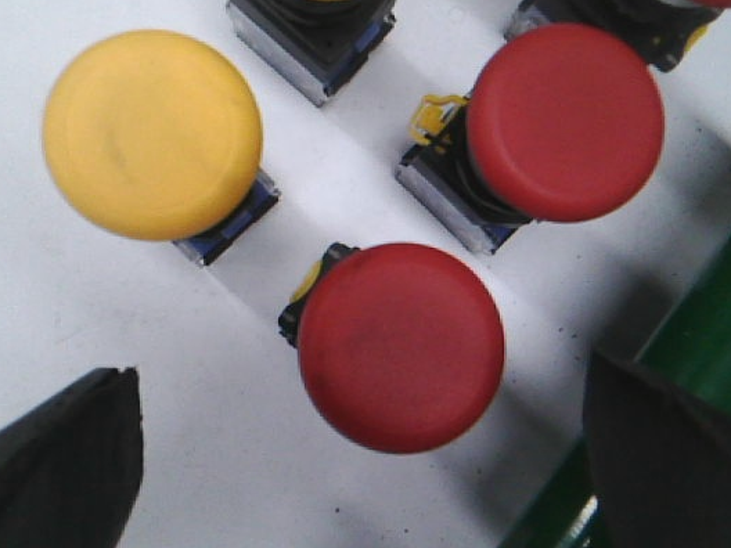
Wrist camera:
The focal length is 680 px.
the red button @ 399,342 physical width: 4 cm
the red button @ 399,342 distance to camera: 12 cm
